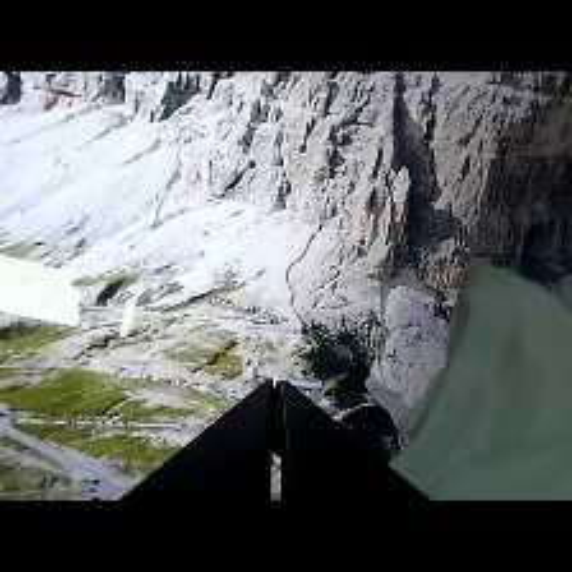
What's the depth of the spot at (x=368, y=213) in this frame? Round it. It's about 44 centimeters away.
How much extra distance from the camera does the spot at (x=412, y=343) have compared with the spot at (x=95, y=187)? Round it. Just about 8 centimeters.
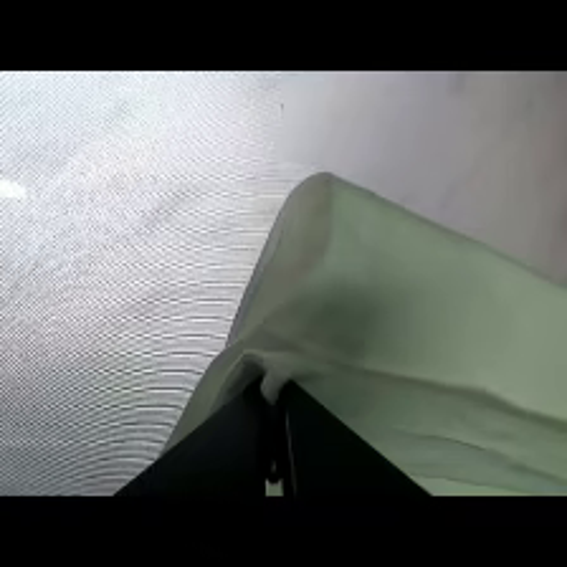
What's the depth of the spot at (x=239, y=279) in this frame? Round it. It's about 23 centimeters away.
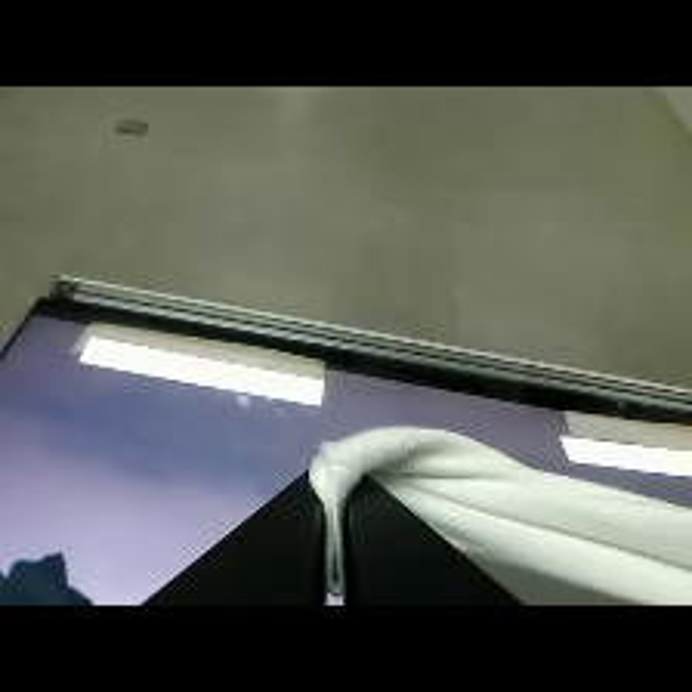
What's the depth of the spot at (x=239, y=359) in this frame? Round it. It's about 103 centimeters away.
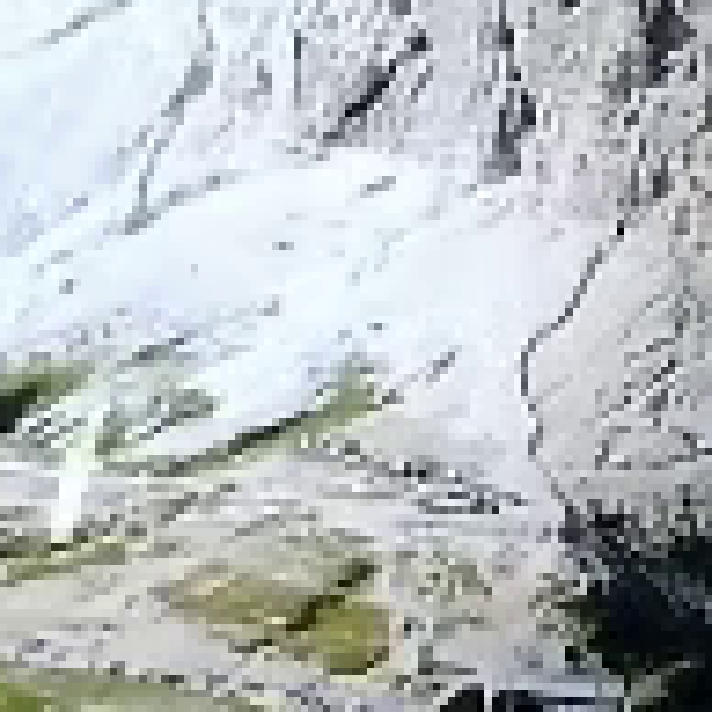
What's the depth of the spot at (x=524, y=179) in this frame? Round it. It's about 41 centimeters away.
